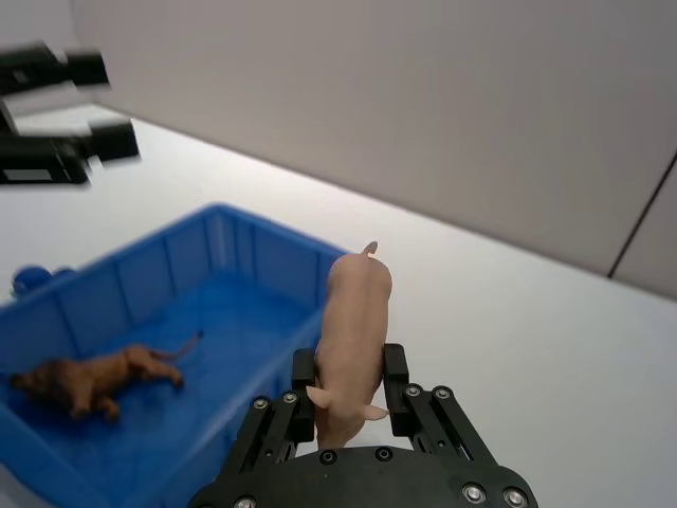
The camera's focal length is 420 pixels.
Out of the point at (455, 430) and the point at (527, 294), closest to the camera is the point at (455, 430).
The nearer to the camera, of the point at (19, 448) and the point at (537, 189), is the point at (19, 448).
Given the point at (334, 377) and the point at (554, 287), the farther one from the lens is the point at (554, 287).
The camera is separated from the point at (354, 238) by 19.8 inches.
